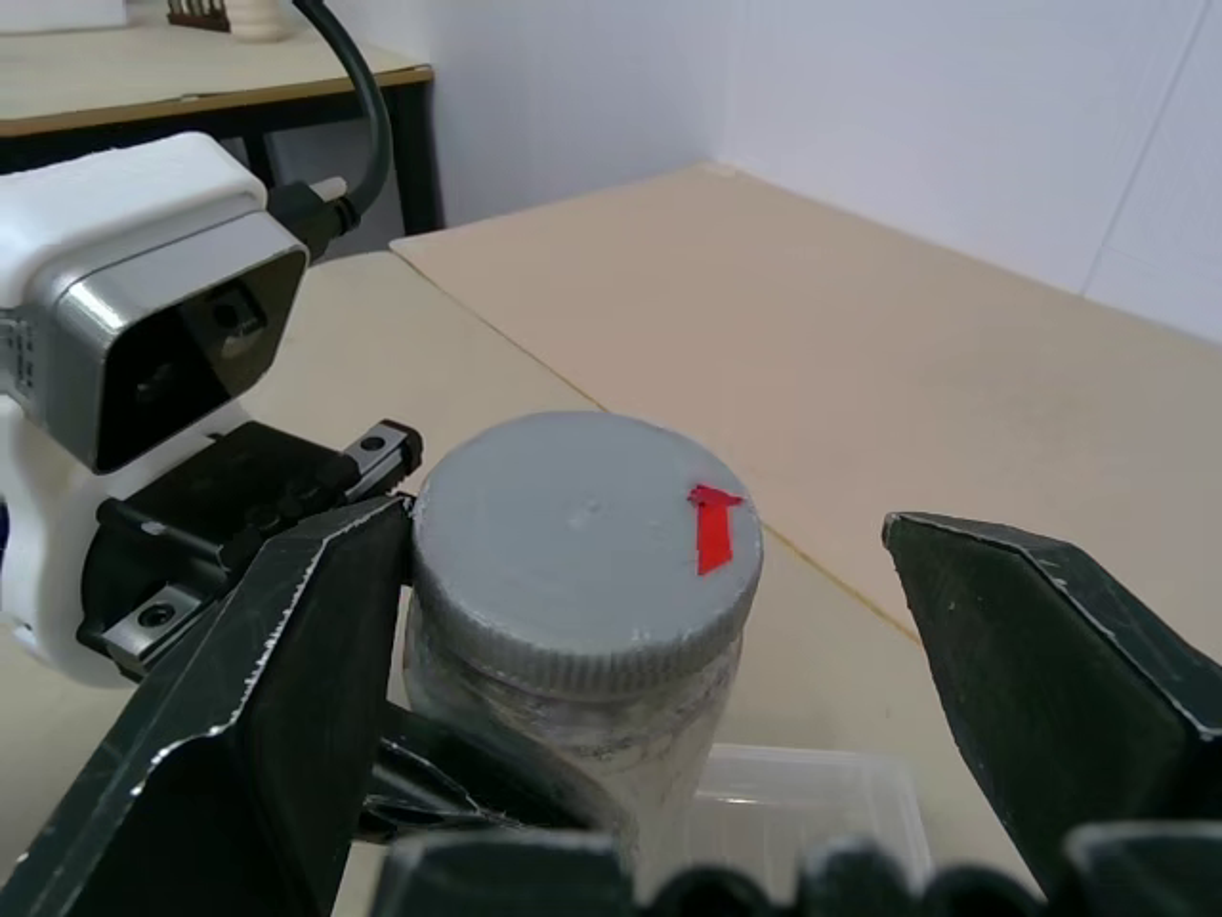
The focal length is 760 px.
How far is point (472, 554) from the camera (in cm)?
9.5
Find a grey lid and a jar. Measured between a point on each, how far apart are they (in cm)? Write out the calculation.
Grey lid: pixel (558, 581), depth ≈ 9.5 cm
Jar: pixel (575, 621), depth ≈ 9.1 cm
Offset in the image plane ≈ 0.5 cm
Depth offset = 9.5 − 9.1 = 0.4 cm
Distance = √(offset in the image plane² + depth offset²) = √(0.5² + 0.4²) = 0.6 cm
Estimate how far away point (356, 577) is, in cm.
7.8
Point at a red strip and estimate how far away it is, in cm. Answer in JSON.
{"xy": [715, 549], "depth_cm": 10.1}
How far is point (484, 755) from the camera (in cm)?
10.4
